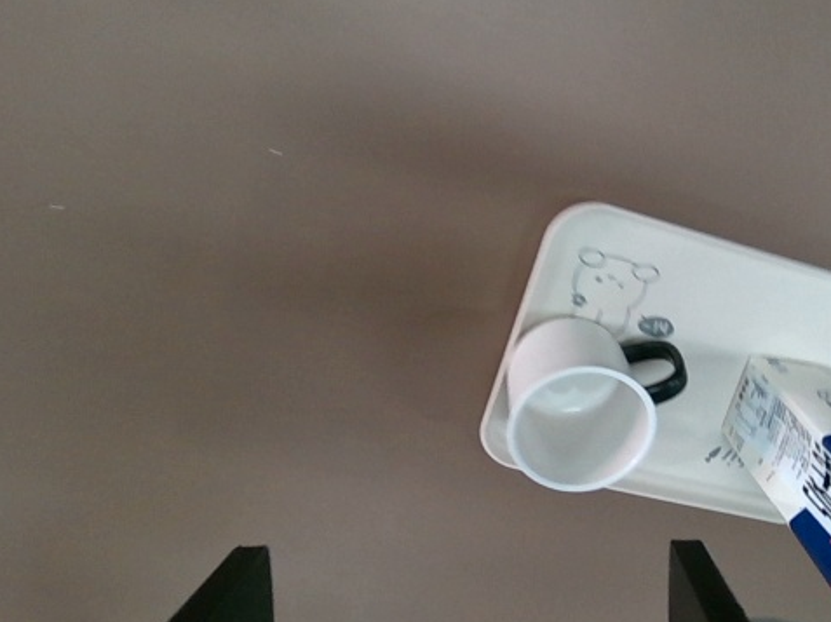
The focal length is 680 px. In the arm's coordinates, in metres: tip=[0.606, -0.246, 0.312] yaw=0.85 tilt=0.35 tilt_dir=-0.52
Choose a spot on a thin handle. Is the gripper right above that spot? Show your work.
Thin handle: at (654, 349)
Where the gripper would land: (466, 201)
Gap right in the picture: about 0.132 m
Gap up in the picture: about -0.113 m
Picture right, in the arm's axes = (cos(yaw), sin(yaw)) = (cos(0.85), sin(0.85)) = (0.660, 0.751)
Picture up, in the arm's axes = (-sin(yaw), cos(yaw)) = (-0.751, 0.660)
Move = gap right * picture right + gap up * picture up = 0.132 * (0.660, 0.751) + (-0.113) * (-0.751, 0.660) = (0.172, 0.025) m
New position = tip + move = (0.606, -0.246) + (0.172, 0.025) = (0.778, -0.221) m
Distance to move = sqrt(0.172^2 + 0.025^2) = 0.174 m
Lined up (within 0.02 m)? 0.174 >= 0.02, so no
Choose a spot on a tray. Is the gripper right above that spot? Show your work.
Tray: at (648, 277)
Where the gripper would land: (466, 201)
Gap right in the picture: about 0.127 m
Gap up in the picture: about -0.060 m
Picture right, in the arm's axes = (cos(yaw), sin(yaw)) = (cos(0.85), sin(0.85)) = (0.660, 0.751)
Picture up, in the arm's axes = (-sin(yaw), cos(yaw)) = (-0.751, 0.660)
Move = gap right * picture right + gap up * picture up = 0.127 * (0.660, 0.751) + (-0.060) * (-0.751, 0.660) = (0.129, 0.056) m
New position = tip + move = (0.606, -0.246) + (0.129, 0.056) = (0.735, -0.190) m
Distance to move = sqrt(0.129^2 + 0.056^2) = 0.141 m
Lined up (within 0.02 m)? 0.141 >= 0.02, so no
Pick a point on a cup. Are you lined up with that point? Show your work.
Cup: at (584, 419)
Where the gripper would land: (466, 201)
Gap right in the picture: about 0.082 m
Gap up in the picture: about -0.173 m
Picture right, in the arm's axes = (cos(yaw), sin(yaw)) = (cos(0.85), sin(0.85)) = (0.660, 0.751)
Picture up, in the arm's axes = (-sin(yaw), cos(yaw)) = (-0.751, 0.660)
Move = gap right * picture right + gap up * picture up = 0.082 * (0.660, 0.751) + (-0.173) * (-0.751, 0.660) = (0.184, -0.053) m
New position = tip + move = (0.606, -0.246) + (0.184, -0.053) = (0.790, -0.299) m
Distance to move = sqrt(0.184^2 + (-0.053)^2) = 0.191 m
Lined up (within 0.02 m)? 0.191 >= 0.02, so no
